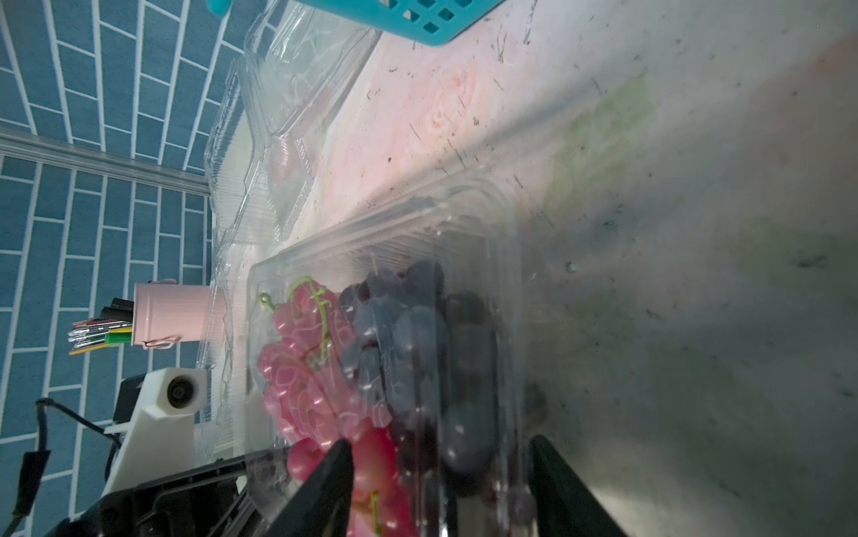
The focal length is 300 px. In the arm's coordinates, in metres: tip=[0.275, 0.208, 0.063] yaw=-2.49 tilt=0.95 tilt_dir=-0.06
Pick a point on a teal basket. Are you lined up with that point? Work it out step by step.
Teal basket: at (427, 21)
Going straight down, the gripper lands at: (433, 448)
Error right in the image ~ -0.031 m
Error up in the image ~ 0.175 m
Image right, in the arm's axes = (cos(yaw), sin(yaw)) = (cos(-2.49), sin(-2.49)) = (-0.795, -0.606)
Image up, in the arm's axes = (-sin(yaw), cos(yaw)) = (0.606, -0.795)
Move = error right * image right + error up * image up = -0.031 * (-0.795, -0.606) + 0.175 * (0.606, -0.795) = (0.131, -0.120) m
Goal = tip + move = (0.275, 0.208) + (0.131, -0.120) = (0.406, 0.088) m
Length of the move = sqrt(0.131**2 + (-0.120)**2) = 0.178 m
Lined up (within 0.02 m)? 0.178 >= 0.02, so no
